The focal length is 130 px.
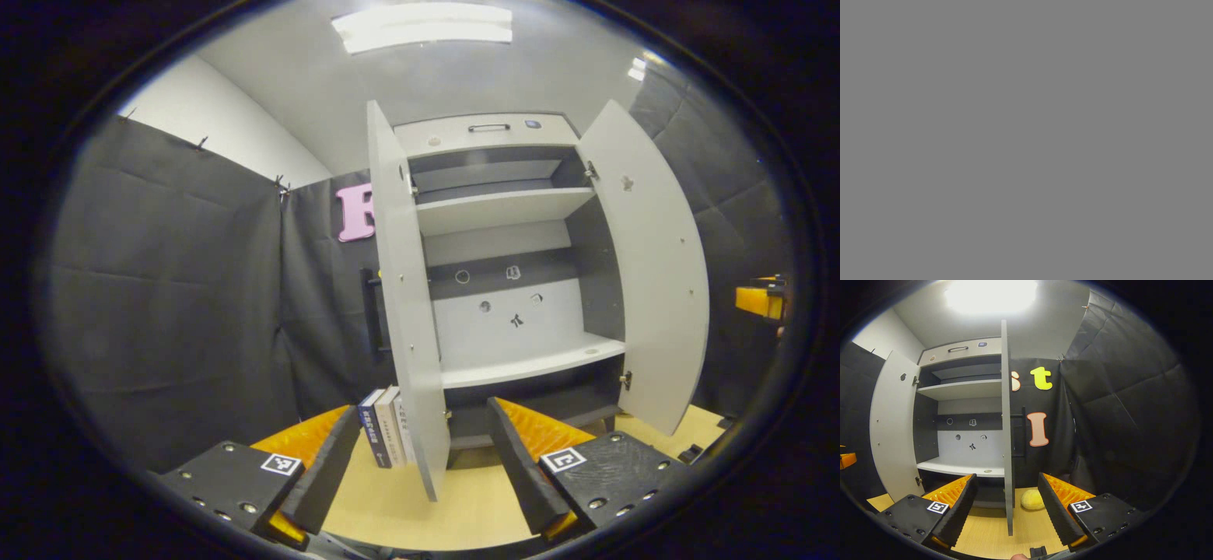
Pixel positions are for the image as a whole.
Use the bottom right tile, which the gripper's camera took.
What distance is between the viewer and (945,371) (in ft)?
1.995

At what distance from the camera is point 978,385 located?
19.96 inches

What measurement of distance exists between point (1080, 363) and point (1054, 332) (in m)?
0.980

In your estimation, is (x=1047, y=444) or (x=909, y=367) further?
(x=1047, y=444)

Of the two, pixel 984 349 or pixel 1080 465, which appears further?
pixel 1080 465

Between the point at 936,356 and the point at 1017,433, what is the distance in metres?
0.892

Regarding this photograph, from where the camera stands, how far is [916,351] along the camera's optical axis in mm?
1296

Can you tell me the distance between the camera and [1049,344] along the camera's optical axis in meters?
1.302

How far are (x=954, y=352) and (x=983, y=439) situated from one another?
639mm

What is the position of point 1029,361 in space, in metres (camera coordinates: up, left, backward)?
(0.707, -0.056, -1.215)

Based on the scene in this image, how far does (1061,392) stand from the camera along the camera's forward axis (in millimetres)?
1180

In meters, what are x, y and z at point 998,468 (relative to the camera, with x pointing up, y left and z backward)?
(-0.283, 0.137, -0.596)

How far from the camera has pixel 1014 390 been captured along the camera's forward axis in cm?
113.0

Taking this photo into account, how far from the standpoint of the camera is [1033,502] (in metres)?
0.570

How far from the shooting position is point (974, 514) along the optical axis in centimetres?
47.7

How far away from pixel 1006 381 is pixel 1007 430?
0.368ft

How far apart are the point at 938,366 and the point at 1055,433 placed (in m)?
1.075

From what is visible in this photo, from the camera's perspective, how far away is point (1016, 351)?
123.0 cm

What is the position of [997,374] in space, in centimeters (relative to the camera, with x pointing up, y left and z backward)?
(35.2, 18.5, -78.9)

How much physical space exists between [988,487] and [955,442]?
0.423 meters

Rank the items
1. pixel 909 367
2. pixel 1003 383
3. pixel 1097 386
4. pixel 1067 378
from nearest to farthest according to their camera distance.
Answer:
pixel 1003 383 → pixel 909 367 → pixel 1097 386 → pixel 1067 378

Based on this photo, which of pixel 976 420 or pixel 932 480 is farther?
pixel 976 420

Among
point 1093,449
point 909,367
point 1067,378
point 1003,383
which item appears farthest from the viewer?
point 1067,378
